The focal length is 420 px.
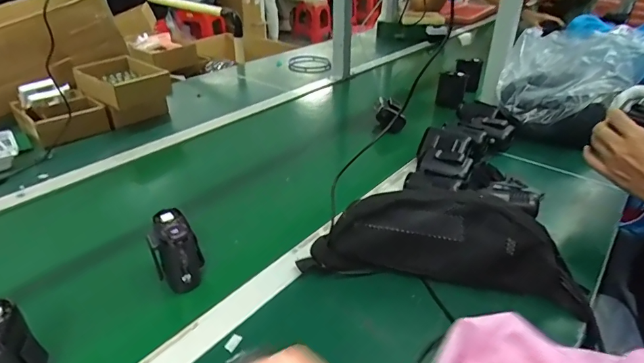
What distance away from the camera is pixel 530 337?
318 millimetres

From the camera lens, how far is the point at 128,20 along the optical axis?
1.47 metres

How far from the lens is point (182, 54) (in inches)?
52.05

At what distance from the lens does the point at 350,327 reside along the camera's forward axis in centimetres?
47.5

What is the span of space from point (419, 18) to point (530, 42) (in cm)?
67.8

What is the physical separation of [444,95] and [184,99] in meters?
0.89

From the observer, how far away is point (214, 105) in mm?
1461

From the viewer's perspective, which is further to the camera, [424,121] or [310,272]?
[424,121]

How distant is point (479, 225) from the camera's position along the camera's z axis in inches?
19.54

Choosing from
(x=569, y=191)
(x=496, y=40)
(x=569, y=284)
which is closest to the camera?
(x=569, y=284)

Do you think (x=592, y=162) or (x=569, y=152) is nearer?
(x=592, y=162)

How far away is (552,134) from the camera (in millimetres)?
828

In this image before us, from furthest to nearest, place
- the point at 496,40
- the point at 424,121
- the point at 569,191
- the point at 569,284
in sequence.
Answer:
1. the point at 424,121
2. the point at 496,40
3. the point at 569,191
4. the point at 569,284

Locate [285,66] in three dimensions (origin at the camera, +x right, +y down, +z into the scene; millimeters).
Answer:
(-118, -366, 1344)

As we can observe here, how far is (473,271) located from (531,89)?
0.50 metres

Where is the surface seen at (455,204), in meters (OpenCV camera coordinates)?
(0.158, 0.028, 0.498)

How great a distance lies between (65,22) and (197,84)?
47.2cm

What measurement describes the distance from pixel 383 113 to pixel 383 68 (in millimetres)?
859

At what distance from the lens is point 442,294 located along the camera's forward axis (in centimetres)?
50.5

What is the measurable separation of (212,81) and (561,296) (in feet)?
4.04

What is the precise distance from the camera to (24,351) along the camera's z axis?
38.4 cm

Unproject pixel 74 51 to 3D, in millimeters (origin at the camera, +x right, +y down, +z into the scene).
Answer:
(-608, -319, 1036)

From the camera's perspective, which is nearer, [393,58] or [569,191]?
[569,191]
